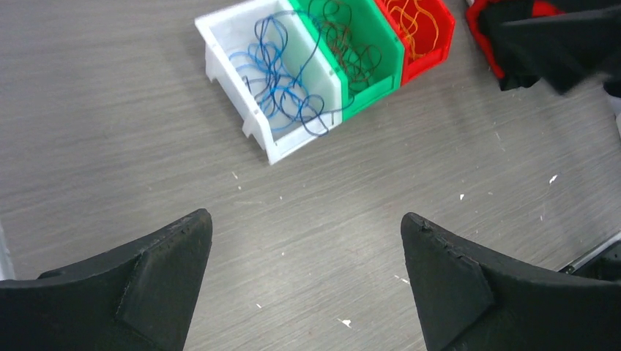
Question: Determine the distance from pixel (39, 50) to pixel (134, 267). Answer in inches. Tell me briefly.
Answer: roughly 16.7 inches

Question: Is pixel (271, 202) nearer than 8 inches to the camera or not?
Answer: no

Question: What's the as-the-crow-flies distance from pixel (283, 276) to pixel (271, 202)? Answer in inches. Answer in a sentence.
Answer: I get 3.8 inches.

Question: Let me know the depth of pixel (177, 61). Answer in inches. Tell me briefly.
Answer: 16.3 inches, roughly.

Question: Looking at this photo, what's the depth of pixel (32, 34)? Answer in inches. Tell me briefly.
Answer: About 14.4 inches.

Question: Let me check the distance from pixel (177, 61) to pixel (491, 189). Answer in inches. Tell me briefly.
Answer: 21.2 inches or so.

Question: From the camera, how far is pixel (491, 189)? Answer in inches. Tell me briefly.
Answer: Depth: 21.7 inches.

